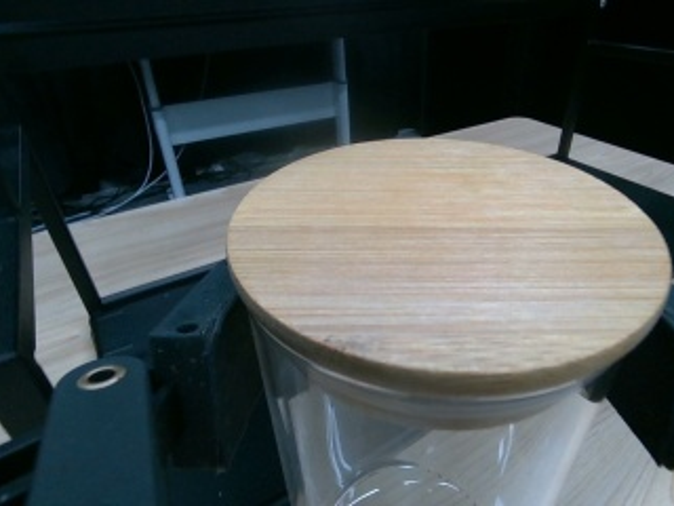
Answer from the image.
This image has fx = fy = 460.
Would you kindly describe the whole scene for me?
A clear container with a round, light wooden top fills much of the view, with dark mechanical parts around it. Beneath and behind it is a pale wood-grain surface, and the background is dark, with a light-coloured frame and some white cables.
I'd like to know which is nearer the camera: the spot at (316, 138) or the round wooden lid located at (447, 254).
round wooden lid located at (447, 254)
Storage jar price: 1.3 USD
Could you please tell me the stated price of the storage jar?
1.3 USD
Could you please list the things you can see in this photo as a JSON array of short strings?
["clear jar", "round wooden lid", "black gripper parts", "light wood-grain surface", "pale metal frame", "white cables"]
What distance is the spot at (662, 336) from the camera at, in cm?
7.0
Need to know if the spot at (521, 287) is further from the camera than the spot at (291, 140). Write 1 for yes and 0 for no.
0
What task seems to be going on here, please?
Possibly handling a lidded container
